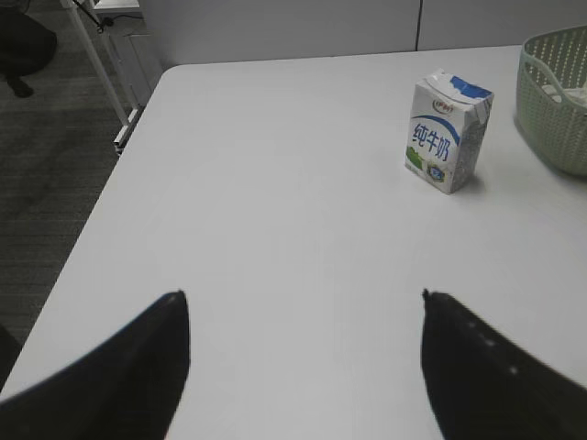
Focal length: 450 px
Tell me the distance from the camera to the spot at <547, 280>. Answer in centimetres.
approximately 37.7 cm
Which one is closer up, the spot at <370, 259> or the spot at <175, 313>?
the spot at <175, 313>
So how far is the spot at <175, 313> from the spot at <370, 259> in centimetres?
approximately 32.0 cm
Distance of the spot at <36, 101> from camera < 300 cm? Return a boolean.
true
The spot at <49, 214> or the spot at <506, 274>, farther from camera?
the spot at <49, 214>
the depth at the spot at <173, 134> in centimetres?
approximately 58.2 cm
